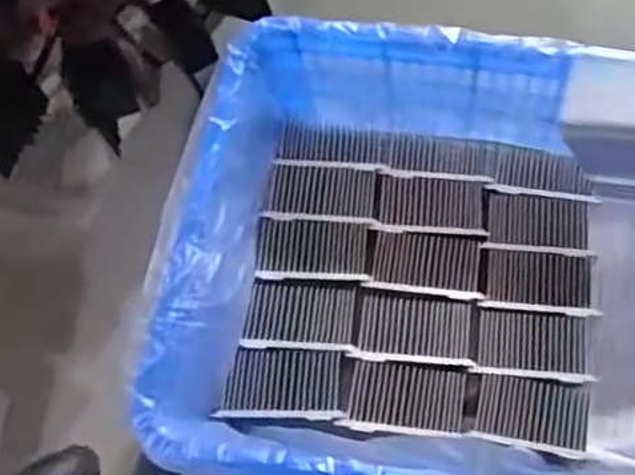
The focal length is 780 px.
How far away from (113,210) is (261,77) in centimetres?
30.6

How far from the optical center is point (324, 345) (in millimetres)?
684

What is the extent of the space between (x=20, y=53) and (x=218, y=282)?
395 mm

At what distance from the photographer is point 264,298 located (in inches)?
27.56

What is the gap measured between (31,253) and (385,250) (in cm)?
42.3

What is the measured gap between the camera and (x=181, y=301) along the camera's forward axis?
1.943 feet

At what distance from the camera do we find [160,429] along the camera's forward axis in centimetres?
55.4

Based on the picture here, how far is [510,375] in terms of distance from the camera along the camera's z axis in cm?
65.9

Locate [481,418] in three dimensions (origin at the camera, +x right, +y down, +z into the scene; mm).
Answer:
(136, 148, 652)

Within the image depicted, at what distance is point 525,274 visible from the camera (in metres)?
0.685

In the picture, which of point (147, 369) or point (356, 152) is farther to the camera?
point (356, 152)

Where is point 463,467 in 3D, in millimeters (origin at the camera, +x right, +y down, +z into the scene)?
(98, 150, 526)

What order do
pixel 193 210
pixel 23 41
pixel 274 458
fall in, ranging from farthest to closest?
pixel 23 41 → pixel 193 210 → pixel 274 458

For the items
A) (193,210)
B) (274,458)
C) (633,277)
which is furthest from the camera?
(633,277)

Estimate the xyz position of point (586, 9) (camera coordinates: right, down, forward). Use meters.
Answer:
(0.332, -0.281, 0.908)

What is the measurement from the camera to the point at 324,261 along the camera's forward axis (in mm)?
714

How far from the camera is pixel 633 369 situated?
27.74 inches

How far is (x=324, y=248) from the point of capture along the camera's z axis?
716mm

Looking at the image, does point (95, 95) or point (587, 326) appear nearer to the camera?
point (587, 326)

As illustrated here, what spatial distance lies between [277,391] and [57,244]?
0.375m

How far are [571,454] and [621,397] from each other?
0.103 m

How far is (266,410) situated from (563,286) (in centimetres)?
27.0

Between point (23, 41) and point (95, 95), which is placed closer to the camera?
point (95, 95)
